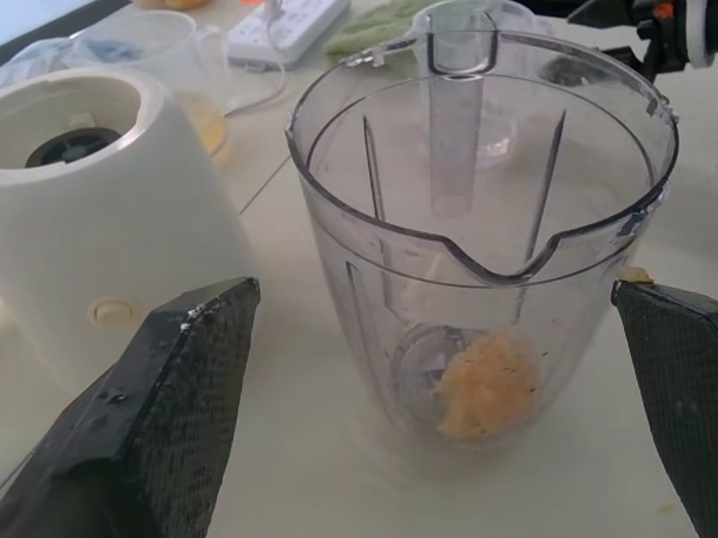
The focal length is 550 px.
Input: Of the spot at pixel (x=33, y=221) and the spot at pixel (x=376, y=224), which sits deeper in the scene?
Output: spot at pixel (x=33, y=221)
Input: Give an estimate of the distance between the spot at pixel (x=175, y=381) and the spot at pixel (x=8, y=230). Measure in inches. Number only.
Output: 8.8
Input: How far is the spot at pixel (x=288, y=40) to the spot at pixel (x=376, y=224)? Measure in inches. Number only.
Output: 19.3
